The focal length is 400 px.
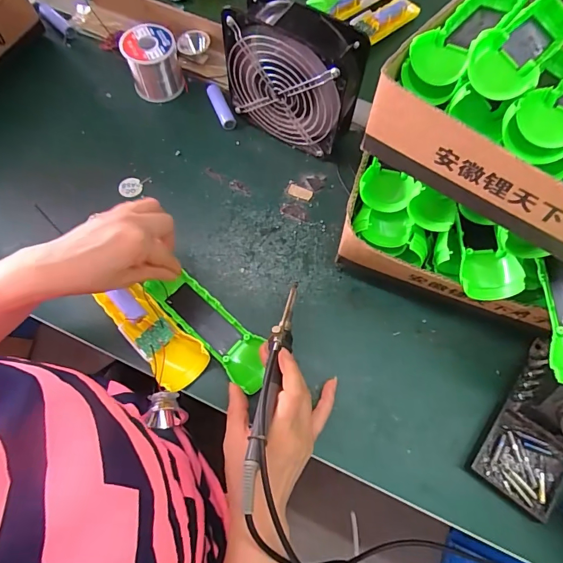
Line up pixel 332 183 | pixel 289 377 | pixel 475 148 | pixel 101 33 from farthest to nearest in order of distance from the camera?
pixel 101 33, pixel 332 183, pixel 289 377, pixel 475 148

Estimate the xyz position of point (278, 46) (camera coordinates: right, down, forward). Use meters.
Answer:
(-0.003, -0.239, 0.400)

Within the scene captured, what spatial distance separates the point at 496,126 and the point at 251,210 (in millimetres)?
274

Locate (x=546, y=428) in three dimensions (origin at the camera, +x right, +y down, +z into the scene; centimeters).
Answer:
(25.2, 13.9, 38.3)

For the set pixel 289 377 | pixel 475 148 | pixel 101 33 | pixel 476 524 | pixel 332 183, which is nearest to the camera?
pixel 475 148

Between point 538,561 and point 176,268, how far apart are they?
1.390 feet

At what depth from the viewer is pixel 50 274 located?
12.88 inches

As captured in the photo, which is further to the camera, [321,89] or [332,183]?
[332,183]

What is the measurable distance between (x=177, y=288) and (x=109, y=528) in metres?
0.259

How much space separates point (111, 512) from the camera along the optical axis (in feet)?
0.722

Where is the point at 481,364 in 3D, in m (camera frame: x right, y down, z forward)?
(0.209, 0.087, 0.421)

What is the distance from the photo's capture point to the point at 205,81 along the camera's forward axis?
0.570 meters

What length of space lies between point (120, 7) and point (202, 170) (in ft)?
1.001

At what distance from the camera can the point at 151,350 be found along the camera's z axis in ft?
1.318

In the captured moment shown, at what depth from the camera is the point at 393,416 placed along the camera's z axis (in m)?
0.410

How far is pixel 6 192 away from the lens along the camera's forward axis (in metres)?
0.664

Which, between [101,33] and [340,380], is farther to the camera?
[101,33]

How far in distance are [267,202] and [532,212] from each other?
0.289 meters

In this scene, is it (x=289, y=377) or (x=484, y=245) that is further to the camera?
(x=484, y=245)

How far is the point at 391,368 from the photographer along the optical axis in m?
0.426

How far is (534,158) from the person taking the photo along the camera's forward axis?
0.945 feet

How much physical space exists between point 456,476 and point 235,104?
1.600ft

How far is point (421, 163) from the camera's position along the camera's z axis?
0.328 metres
